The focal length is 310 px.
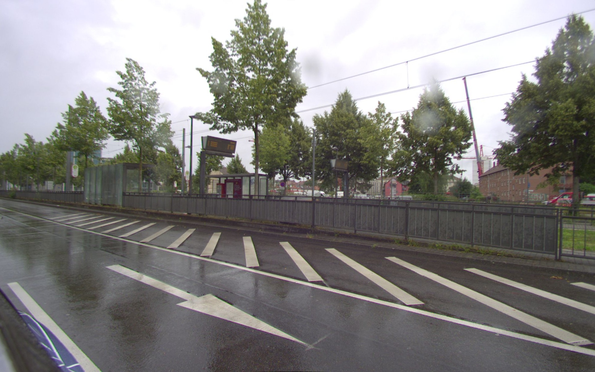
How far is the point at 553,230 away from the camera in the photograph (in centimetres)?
578

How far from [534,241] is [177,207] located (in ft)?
43.4

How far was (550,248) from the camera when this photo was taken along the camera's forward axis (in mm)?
5810

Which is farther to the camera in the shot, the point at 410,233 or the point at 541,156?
the point at 541,156

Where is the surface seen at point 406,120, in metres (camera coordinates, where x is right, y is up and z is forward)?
(10.76, 5.93, 29.34)

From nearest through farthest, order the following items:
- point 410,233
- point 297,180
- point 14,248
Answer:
point 410,233, point 14,248, point 297,180

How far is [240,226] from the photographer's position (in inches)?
447

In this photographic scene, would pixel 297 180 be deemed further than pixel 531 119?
Yes

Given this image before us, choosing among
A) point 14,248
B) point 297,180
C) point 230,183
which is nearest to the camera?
point 14,248

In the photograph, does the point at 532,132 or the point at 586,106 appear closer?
the point at 586,106

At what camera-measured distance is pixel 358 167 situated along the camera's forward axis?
34.8m

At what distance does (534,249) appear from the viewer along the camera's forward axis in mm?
5937

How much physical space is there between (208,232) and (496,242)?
8.79 m

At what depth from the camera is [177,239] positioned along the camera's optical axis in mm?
9462

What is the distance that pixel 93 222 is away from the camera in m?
14.7

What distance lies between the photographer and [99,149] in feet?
80.3

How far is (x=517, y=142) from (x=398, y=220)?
24147 millimetres

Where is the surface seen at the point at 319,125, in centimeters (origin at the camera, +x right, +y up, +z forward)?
(297, 653, 3479)

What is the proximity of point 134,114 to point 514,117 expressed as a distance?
27.6 m

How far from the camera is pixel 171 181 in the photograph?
61393 millimetres

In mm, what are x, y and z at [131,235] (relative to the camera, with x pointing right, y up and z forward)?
(-5523, -1666, 10595)

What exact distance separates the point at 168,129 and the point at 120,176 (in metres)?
4.32

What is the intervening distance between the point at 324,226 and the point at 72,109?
79.8 ft
